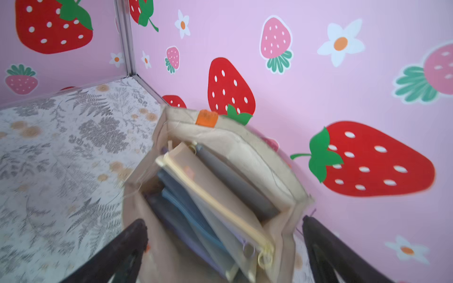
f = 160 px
- the pouch at (208, 186) offset from gripper (L/R) (millimeters): left: 28
- jaw tips to the pouch at (208, 186) forward along the approach axis (millimeters): 146
